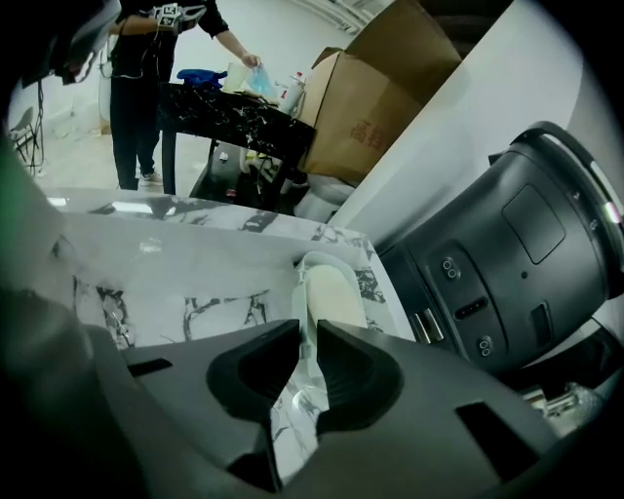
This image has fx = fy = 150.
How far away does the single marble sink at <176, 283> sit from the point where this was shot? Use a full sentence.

Relative to the camera, the single marble sink at <176, 283> sits at a depth of 14.0 cm.

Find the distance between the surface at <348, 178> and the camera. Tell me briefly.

The depth of the surface at <348, 178> is 63.1 cm.

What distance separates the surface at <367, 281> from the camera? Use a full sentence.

The surface at <367, 281> appears at a camera distance of 17.0 cm.

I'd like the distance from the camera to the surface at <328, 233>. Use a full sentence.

Seen from the camera, the surface at <328, 233> lies at a depth of 16.0 cm.

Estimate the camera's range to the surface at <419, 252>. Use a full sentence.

The camera sees the surface at <419, 252> at a depth of 38.5 cm.

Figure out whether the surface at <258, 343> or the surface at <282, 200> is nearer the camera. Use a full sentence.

Between the surface at <282, 200> and the surface at <258, 343>, the one closer to the camera is the surface at <258, 343>.

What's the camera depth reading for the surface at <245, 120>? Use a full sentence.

The range from the camera to the surface at <245, 120> is 33.4 cm.

